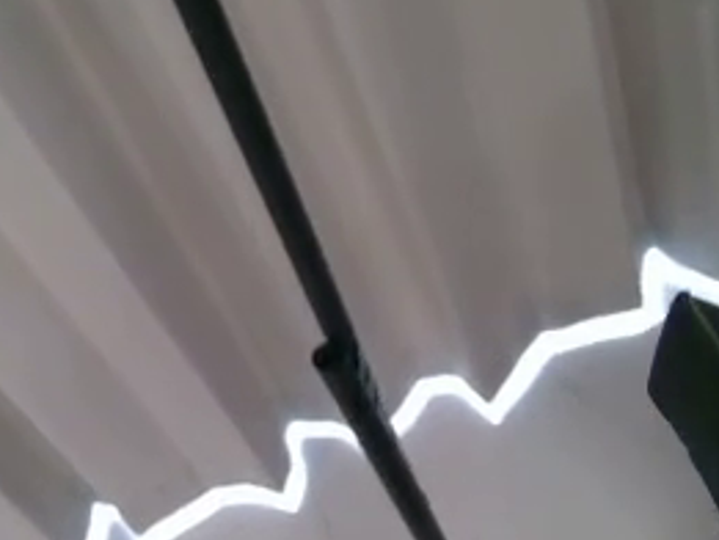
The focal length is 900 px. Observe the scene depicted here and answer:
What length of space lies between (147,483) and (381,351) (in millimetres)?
411

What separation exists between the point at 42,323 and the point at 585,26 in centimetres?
74.8

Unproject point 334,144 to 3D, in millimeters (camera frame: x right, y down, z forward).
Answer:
(-33, -148, 1095)

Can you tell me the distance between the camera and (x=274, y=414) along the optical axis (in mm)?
1343

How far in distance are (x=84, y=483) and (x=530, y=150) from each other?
79.4 cm

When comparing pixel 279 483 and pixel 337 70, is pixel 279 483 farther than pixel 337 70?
Yes

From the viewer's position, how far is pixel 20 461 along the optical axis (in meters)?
1.221

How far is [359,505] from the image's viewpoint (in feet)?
4.237

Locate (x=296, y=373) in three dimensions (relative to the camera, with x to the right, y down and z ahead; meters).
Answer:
(-0.096, 0.153, 1.313)

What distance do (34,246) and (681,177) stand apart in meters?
0.882

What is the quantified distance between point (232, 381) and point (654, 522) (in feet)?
1.925

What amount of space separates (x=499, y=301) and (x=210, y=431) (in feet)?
1.527

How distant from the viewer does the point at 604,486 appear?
122.3 centimetres

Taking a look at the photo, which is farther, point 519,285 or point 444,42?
point 519,285

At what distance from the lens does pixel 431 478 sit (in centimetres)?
129.2

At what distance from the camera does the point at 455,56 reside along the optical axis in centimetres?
108.2

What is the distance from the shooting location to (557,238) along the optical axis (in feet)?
4.319

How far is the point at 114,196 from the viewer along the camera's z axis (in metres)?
1.019

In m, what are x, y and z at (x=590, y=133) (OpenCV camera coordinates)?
(0.293, -0.173, 1.224)

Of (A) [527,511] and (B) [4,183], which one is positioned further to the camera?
(A) [527,511]

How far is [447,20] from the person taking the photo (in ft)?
3.435
